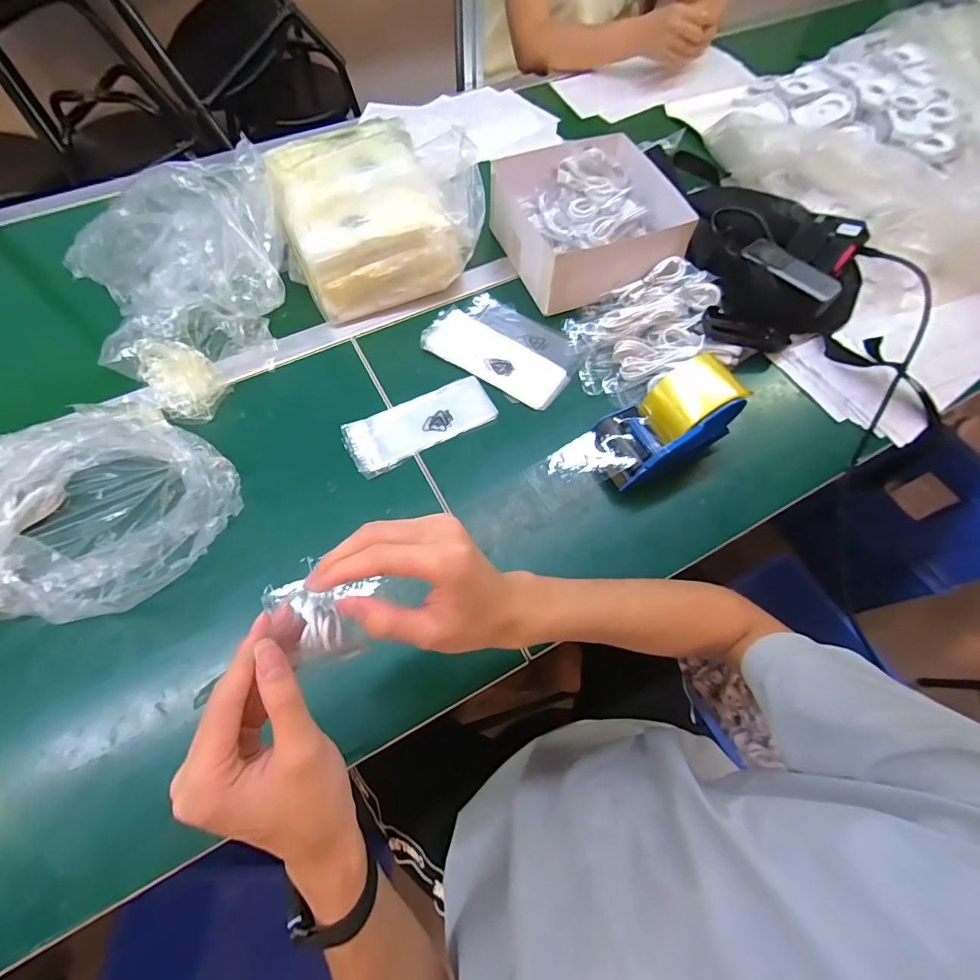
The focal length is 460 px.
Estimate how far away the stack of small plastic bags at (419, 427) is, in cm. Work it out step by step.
Edges: (349, 454), (487, 393)
Real size ≈ 17.7 cm
Size in the image = √((487 − 349)² + (454 − 393)²) = 151 px
Depth = focal length × real size ÷ size in the image = 460 × 17.7 ÷ 151 = 53.9 cm
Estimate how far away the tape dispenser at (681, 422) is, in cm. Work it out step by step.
Edges: (607, 472), (735, 378)
Real size ≈ 16.9 cm
Size in the image = √((735 − 607)² + (472 − 378)²) = 159 px
Depth = focal length × real size ÷ size in the image = 460 × 16.9 ÷ 159 = 48.9 cm
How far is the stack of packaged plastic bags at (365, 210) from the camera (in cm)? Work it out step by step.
Edges: (335, 130), (394, 307)
Real size ≈ 24.6 cm
Size in the image = √((394 − 335)² + (307 − 130)²) = 187 px
Depth = focal length × real size ÷ size in the image = 460 × 24.6 ÷ 187 = 60.5 cm
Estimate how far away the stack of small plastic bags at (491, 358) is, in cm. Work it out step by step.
Edges: (441, 314), (566, 384)
Real size ≈ 18.3 cm
Size in the image = √((566 − 441)² + (384 − 314)²) = 143 px
Depth = focal length × real size ÷ size in the image = 460 × 18.3 ÷ 143 = 58.9 cm
